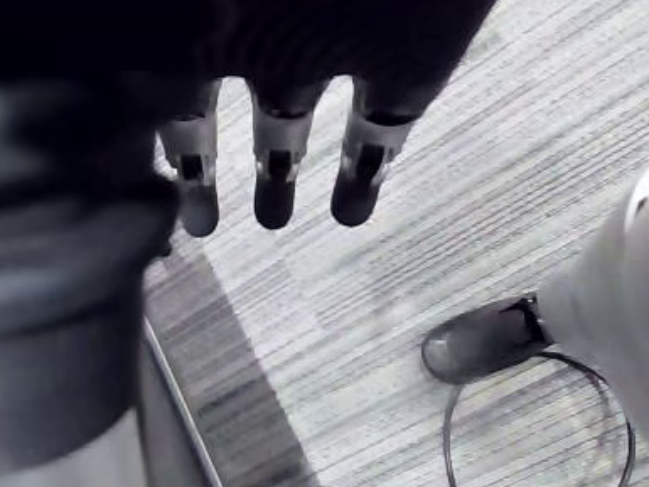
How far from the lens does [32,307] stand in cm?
7.4

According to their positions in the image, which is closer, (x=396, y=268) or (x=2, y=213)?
(x=2, y=213)

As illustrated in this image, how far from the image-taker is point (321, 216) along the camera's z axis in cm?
59.9

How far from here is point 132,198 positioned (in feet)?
0.249

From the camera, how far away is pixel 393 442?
0.544 meters

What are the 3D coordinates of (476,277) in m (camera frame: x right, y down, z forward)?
(0.156, 0.036, 0.554)

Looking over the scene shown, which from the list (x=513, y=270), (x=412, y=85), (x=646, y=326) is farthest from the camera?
(x=513, y=270)

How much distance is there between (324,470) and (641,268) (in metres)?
0.431

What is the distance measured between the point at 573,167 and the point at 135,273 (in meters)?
0.547

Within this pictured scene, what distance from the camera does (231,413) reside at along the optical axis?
0.585m

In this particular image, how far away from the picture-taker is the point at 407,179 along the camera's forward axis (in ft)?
1.914

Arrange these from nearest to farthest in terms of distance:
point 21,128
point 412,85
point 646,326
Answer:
point 21,128 → point 412,85 → point 646,326

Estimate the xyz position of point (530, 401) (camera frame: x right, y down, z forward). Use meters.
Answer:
(0.202, 0.158, 0.526)

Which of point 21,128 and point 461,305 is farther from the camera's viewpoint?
point 461,305

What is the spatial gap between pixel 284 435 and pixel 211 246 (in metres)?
0.243

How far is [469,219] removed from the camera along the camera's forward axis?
22.19 inches

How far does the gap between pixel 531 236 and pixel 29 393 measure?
52.5 cm

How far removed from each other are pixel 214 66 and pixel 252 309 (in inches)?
21.35

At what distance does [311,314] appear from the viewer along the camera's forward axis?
23.00 inches

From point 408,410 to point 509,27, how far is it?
1.378 ft

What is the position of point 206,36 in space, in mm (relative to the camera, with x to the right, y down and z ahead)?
(-16, -28, 70)

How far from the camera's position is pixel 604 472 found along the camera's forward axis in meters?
0.504

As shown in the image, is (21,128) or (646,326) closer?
(21,128)
